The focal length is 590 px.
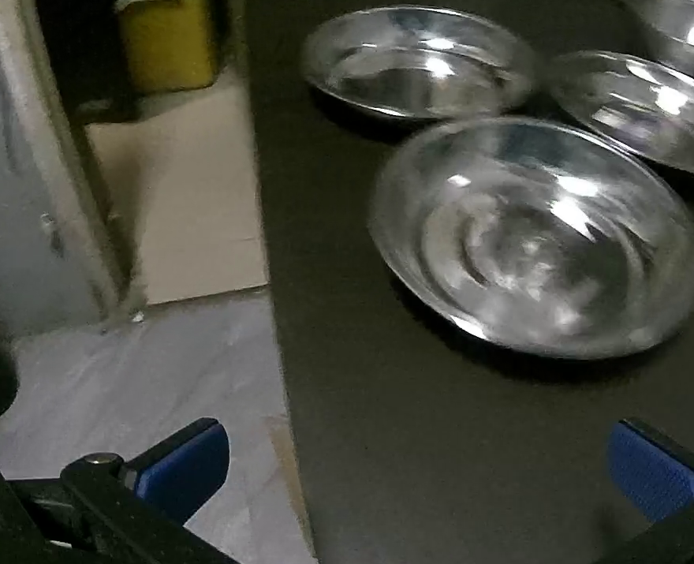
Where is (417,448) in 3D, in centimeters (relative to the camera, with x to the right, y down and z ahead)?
(2.7, 6.7, 23.0)

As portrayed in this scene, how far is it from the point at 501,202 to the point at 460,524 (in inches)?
6.81

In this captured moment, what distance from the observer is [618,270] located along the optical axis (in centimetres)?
27.0

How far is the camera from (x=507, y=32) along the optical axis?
403mm

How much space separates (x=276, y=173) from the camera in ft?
1.13

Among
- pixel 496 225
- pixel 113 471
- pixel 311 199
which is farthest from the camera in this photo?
pixel 311 199

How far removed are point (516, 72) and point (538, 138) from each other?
3.55 inches

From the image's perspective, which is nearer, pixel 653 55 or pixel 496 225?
pixel 496 225

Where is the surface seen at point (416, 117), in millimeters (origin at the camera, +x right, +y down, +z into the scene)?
(41, -99, 347)

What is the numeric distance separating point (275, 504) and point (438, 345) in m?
0.79

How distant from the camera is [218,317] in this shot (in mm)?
1227

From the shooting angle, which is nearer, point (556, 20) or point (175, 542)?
point (175, 542)

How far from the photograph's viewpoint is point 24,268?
3.545 ft

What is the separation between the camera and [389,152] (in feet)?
1.17

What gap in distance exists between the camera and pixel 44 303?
1.16 metres

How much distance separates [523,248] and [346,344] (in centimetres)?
10.2

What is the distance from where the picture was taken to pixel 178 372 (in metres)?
1.14

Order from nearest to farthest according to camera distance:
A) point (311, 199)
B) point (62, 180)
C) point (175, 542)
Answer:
1. point (175, 542)
2. point (311, 199)
3. point (62, 180)

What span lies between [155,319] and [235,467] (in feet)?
1.29

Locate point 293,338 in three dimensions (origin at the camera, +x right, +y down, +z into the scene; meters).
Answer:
(-0.024, 0.026, 0.267)

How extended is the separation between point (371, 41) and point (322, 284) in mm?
226

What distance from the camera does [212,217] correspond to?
142.5cm

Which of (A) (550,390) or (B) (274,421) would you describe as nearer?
(A) (550,390)
